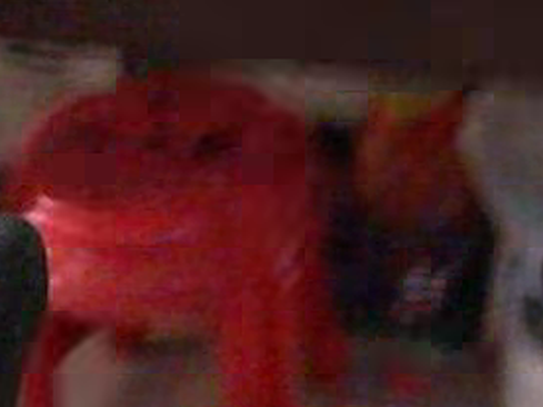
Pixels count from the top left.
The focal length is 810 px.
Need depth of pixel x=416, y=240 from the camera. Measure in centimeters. About 103.1 centimeters.
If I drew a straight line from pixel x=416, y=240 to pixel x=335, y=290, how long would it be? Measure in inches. About 5.2 inches.
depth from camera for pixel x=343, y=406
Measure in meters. About 0.994 meters.
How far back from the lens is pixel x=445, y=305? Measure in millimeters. About 1051 millimeters.
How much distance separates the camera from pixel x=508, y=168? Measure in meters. About 0.937 meters.
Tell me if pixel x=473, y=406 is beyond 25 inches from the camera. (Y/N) Y.
